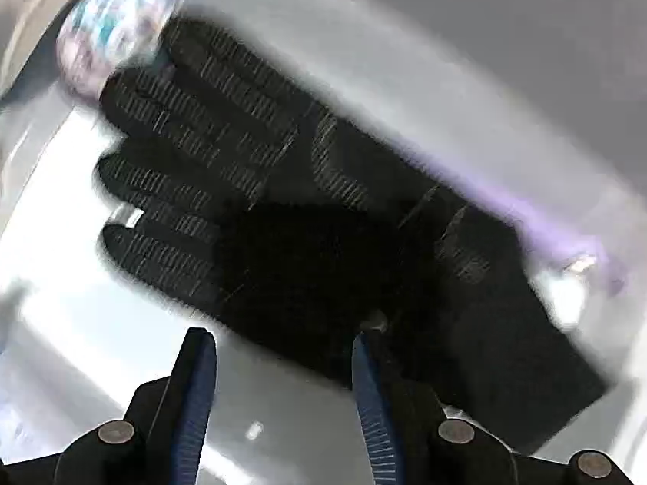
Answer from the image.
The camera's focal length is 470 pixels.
breadth of the glove at <283, 223> (m):
0.099
